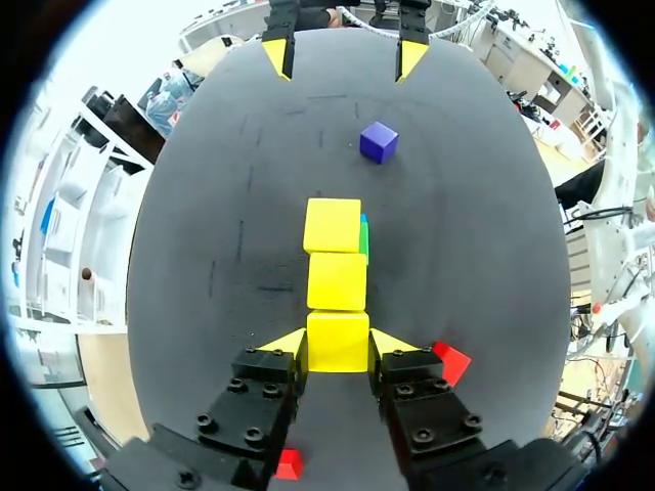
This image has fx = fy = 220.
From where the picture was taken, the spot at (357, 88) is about 261mm away.
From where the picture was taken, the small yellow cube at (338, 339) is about 107mm away.
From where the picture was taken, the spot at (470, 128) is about 237mm away.
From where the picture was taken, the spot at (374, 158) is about 221mm away.
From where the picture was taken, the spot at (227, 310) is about 199mm away.
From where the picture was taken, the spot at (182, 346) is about 191mm away.
